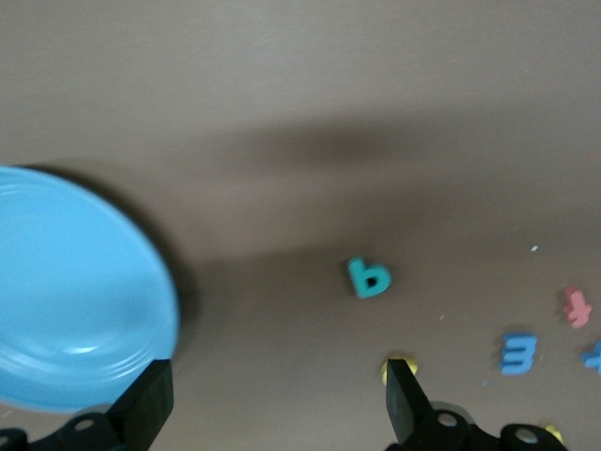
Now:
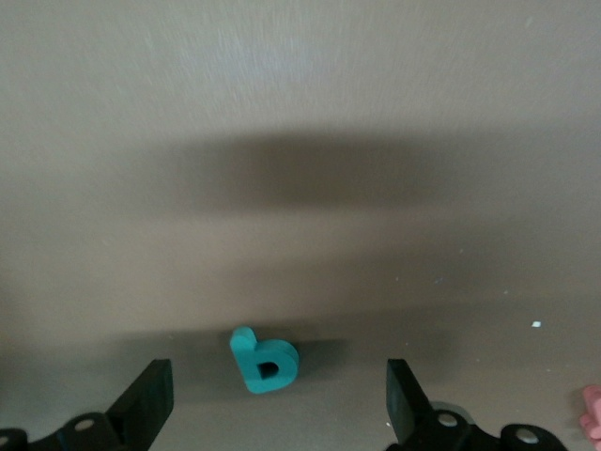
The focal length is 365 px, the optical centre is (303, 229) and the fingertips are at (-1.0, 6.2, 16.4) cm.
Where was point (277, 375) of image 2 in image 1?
[377, 285]
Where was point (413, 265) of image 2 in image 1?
[459, 212]
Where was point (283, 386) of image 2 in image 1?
[380, 292]
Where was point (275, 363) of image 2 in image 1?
[376, 278]
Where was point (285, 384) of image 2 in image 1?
[381, 290]
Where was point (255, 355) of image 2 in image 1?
[363, 274]
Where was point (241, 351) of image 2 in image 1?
[355, 273]
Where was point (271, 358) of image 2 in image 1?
[373, 275]
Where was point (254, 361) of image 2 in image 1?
[363, 278]
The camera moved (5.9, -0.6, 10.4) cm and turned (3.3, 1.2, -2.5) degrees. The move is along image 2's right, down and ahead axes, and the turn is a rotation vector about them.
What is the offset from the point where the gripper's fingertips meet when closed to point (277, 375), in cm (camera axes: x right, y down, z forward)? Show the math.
Same point in image 1: (377, 285)
Lens distortion: small
Without the rotation = (377, 285) rotated by (-3.3, -1.2, 2.5) degrees = (367, 310)
Shift in x = 367 − 277 = 90 px
Pixels from centre = 367 − 303 = 64 px
Depth = (focal length × move right − pixels from centre × move ahead) ÷ shift = (365 × 5.9 − 64 × 10.4) ÷ 90 = (2153.5 − 665.6) ÷ 90 = 1487.9 ÷ 90 = 16.5 cm
Right of the camera = (x − centre x) × depth ÷ focal length = (277 − 303) × 16.5 ÷ 365 = -1.2 cm
Down from the camera = (y − centre y) × depth ÷ focal length = (375 − 229) × 16.5 ÷ 365 = 6.6 cm
From the fingertips = (right, down, depth) − fingertips = (-1.2, 6.6, 16.5) − (-1.0, 6.2, 16.4) = (-0.2, 0.4, 0.1) cm
Is that point where the fingertips would close? yes
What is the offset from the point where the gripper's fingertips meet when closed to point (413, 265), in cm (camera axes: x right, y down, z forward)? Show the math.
Same point in image 1: (459, 212)
Lens distortion: small, but the shift is too small to rely on once the turn is undone
Estimated depth ≈ 15.4 cm
Right of the camera = (x − centre x) × depth ÷ focal length = (413 − 303) × 15.4 ÷ 365 = 4.6 cm
Down from the camera = (y − centre y) × depth ÷ focal length = (265 − 229) × 15.4 ÷ 365 = 1.5 cm
From the fingertips = (right, down, depth) − fingertips = (4.6, 1.5, 15.4) − (-1.0, 6.2, 16.4) = (5.6, -4.7, -1.0) cm
Is that point where the fingertips would close? no
